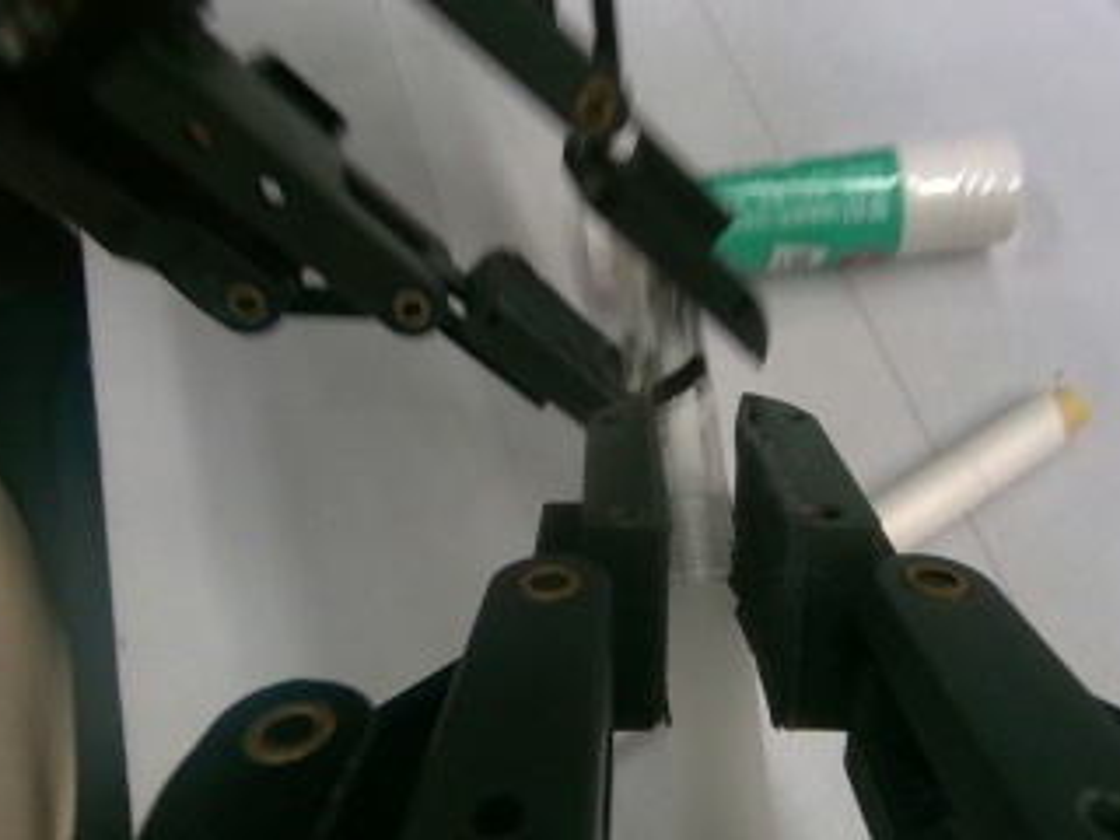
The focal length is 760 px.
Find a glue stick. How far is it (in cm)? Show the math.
Location: (866, 197)
Edge pixels: (860, 153), (873, 257)
Apparent size = √((873 − 860)² + (257 − 153)²) = 105 px
Physical size ≈ 2.3 cm
Depth = focal length × physical size / apparent size = 760 × 2.3 / 105 = 16.6 cm
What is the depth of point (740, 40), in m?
0.216
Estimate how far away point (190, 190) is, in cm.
9.8
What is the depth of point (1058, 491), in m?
0.164
